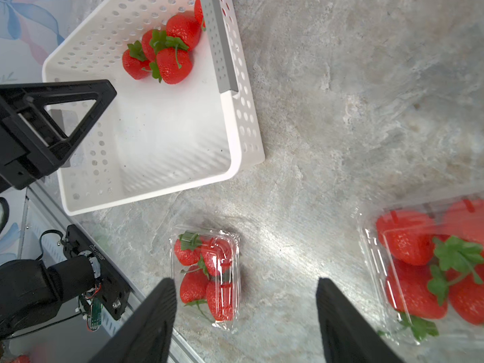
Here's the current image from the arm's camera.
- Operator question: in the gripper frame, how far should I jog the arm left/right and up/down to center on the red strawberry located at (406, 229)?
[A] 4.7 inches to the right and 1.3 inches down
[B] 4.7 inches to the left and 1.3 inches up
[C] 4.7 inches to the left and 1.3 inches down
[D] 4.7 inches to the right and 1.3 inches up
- A
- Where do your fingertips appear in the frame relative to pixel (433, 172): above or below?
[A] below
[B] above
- A
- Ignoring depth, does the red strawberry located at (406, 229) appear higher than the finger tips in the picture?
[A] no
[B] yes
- B
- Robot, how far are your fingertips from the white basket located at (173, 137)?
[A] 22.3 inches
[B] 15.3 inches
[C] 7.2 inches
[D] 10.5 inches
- D
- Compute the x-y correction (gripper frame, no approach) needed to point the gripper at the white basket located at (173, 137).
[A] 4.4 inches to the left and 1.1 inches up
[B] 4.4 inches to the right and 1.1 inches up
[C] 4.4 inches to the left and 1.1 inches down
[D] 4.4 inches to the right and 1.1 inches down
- C
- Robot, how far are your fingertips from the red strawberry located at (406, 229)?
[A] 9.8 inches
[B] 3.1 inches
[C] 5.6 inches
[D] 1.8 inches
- C
